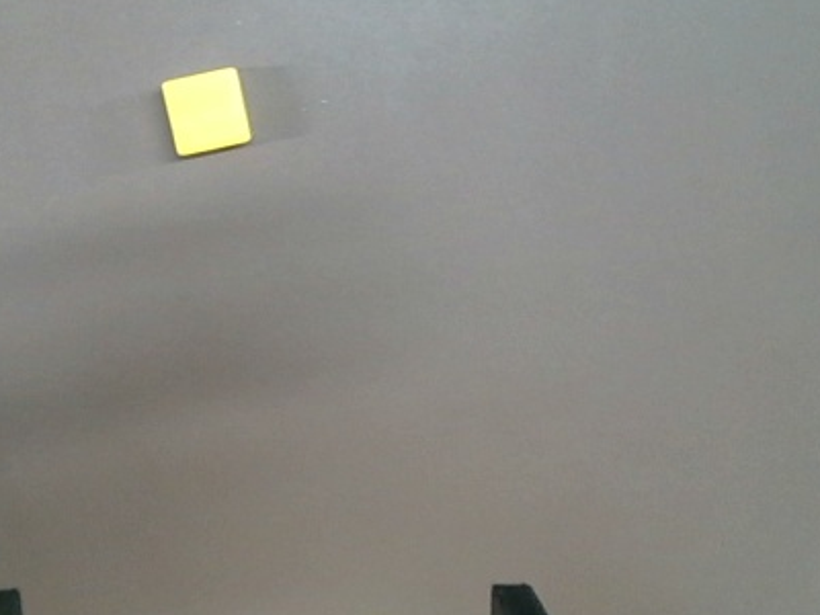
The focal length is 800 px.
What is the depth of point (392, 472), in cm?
65.5
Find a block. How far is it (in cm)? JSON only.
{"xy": [208, 103], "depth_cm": 53.7}
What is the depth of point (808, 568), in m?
0.695
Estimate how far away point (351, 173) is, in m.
0.589
